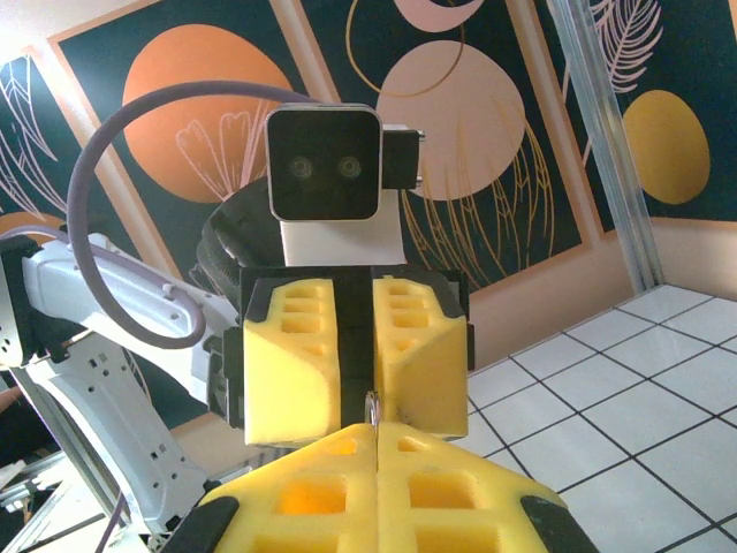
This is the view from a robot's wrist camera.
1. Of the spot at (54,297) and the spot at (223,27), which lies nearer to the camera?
Should be the spot at (54,297).
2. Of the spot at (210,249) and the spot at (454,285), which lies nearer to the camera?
Should be the spot at (454,285).
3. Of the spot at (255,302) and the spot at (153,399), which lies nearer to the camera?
Should be the spot at (255,302).
